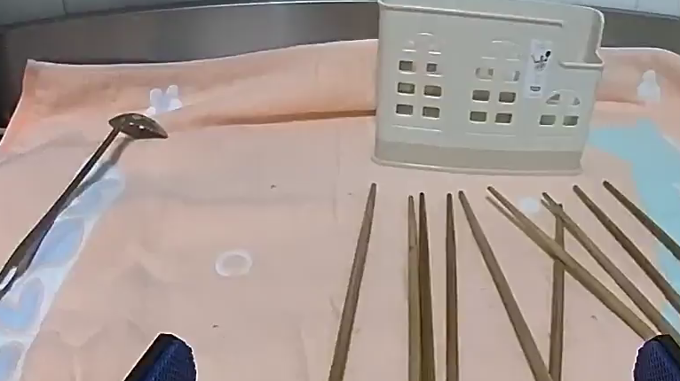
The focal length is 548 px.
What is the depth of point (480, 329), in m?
0.322
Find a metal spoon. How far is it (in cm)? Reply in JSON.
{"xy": [27, 251], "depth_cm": 32.4}
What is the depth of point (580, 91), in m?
0.448
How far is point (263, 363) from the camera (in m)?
0.285
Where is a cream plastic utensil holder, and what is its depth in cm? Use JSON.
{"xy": [486, 83], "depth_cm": 43.5}
